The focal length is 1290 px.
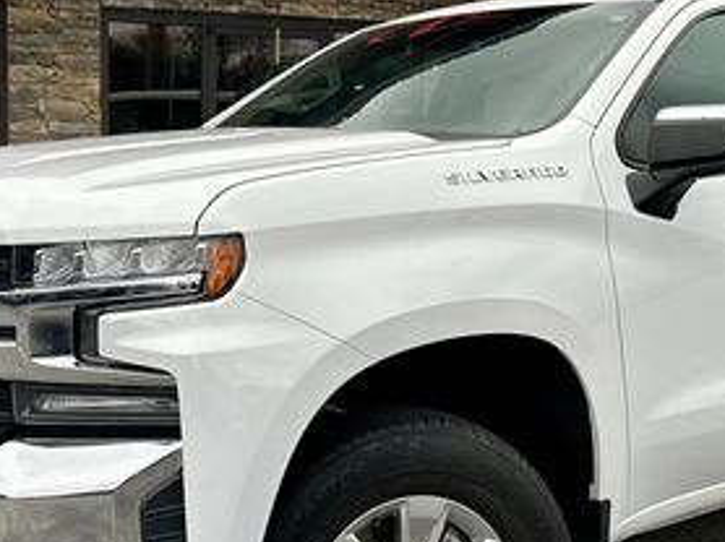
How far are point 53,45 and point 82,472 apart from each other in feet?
28.6

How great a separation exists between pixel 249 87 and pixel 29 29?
1.83 metres

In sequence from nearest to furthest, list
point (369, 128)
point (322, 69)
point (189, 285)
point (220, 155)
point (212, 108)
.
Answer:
1. point (189, 285)
2. point (220, 155)
3. point (369, 128)
4. point (322, 69)
5. point (212, 108)

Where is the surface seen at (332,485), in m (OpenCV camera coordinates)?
(-0.06, 0.45, 2.74)

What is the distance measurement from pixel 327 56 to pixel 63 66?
6.69 metres

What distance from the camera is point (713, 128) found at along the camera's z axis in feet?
10.2

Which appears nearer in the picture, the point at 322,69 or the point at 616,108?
the point at 616,108

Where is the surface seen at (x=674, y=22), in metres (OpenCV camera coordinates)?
(0.89, -0.71, 3.57)

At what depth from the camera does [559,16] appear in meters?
3.85

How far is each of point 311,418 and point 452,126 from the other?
3.74 ft

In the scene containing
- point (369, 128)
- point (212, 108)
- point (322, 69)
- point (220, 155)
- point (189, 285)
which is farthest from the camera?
point (212, 108)

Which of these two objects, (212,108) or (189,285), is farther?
(212,108)

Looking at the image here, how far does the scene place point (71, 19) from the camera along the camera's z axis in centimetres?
1076

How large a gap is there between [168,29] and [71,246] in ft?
28.8

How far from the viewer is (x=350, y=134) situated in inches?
138

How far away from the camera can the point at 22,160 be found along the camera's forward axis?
3151 millimetres

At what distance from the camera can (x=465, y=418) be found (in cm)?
318

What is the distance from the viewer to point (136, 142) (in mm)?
3520

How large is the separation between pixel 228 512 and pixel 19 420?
1.47 feet

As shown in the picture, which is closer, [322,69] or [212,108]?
[322,69]

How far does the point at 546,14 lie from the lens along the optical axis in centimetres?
392

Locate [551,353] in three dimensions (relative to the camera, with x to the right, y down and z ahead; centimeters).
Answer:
(46, 20, 312)

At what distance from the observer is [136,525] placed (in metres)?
2.53
